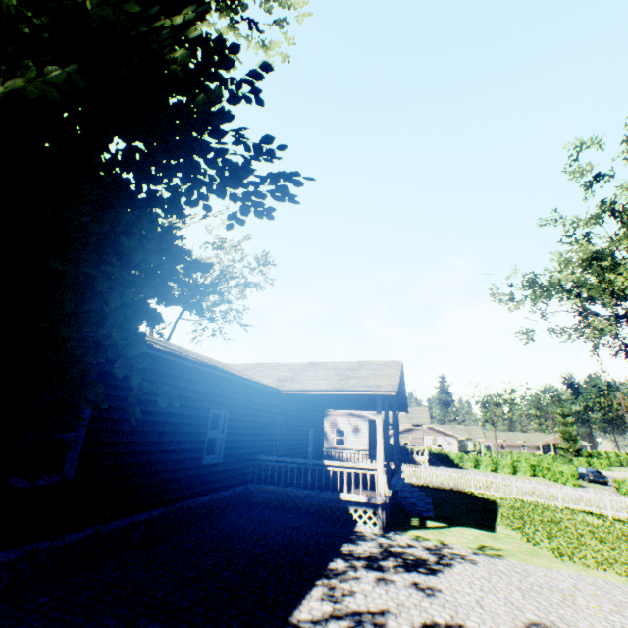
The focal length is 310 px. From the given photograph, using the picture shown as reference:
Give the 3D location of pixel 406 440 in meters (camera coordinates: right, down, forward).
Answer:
(14.90, 20.27, 50.47)

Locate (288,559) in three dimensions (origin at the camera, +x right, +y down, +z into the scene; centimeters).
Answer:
(-56, 553, 706)

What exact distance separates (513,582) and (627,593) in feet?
10.0

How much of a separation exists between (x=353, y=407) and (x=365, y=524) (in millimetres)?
8841

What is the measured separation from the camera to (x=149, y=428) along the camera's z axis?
764cm

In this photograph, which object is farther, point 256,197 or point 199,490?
point 199,490

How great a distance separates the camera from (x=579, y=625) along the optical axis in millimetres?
5980

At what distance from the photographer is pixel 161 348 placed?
21.2 feet

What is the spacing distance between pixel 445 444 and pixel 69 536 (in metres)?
52.2

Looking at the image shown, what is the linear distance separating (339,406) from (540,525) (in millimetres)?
10514

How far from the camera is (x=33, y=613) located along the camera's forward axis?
4.46 meters

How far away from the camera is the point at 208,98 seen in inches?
104

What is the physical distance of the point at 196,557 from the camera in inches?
261

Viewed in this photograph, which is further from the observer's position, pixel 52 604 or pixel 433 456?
pixel 433 456

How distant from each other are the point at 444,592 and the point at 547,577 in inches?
147

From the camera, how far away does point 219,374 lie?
8.46m

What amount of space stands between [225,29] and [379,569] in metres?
9.98

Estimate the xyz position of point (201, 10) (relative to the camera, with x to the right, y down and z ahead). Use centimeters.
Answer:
(-40, -107, 110)

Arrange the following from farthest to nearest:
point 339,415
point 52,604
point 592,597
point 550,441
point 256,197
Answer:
1. point 550,441
2. point 339,415
3. point 592,597
4. point 52,604
5. point 256,197

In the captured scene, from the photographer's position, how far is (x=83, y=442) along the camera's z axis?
20.1 ft

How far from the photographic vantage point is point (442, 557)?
844cm

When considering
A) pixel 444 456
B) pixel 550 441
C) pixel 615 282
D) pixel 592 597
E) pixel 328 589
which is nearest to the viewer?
pixel 328 589

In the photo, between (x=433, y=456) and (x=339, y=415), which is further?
(x=433, y=456)
